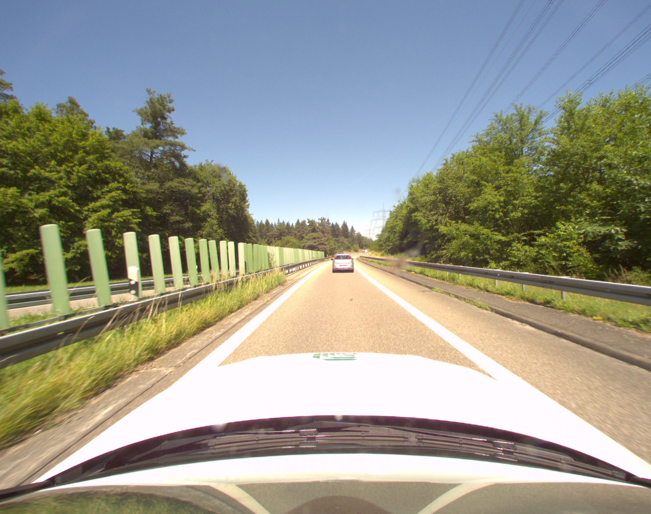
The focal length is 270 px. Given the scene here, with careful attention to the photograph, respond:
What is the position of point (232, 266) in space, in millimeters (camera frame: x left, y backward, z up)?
(3254, -9671, -331)

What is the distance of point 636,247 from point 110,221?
3349 cm

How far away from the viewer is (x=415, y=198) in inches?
1429

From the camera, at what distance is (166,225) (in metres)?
38.0

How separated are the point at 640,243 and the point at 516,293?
5.60 m

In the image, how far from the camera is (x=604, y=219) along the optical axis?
1112cm

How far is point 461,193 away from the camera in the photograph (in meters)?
21.3

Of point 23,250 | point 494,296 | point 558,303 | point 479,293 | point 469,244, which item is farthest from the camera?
point 23,250

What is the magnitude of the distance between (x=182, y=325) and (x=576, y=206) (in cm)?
1666

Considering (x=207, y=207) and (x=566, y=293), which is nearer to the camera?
(x=566, y=293)

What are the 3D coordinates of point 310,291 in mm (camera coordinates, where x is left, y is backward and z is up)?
(562, -10822, -1333)

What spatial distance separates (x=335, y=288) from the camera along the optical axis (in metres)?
11.6

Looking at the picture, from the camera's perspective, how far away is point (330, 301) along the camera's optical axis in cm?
843

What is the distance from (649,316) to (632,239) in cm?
692

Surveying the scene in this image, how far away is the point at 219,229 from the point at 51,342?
34.0 m

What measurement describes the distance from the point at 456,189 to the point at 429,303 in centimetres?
1752

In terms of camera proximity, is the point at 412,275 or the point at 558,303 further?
the point at 412,275

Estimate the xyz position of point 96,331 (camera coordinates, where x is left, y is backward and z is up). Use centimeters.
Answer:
(300, -369, -97)

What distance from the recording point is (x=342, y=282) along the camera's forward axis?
558 inches

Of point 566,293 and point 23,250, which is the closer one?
point 566,293

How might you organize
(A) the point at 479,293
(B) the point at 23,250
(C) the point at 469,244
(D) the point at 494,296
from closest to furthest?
(D) the point at 494,296 → (A) the point at 479,293 → (C) the point at 469,244 → (B) the point at 23,250

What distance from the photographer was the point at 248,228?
37.8 meters

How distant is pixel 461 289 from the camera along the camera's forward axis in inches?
377
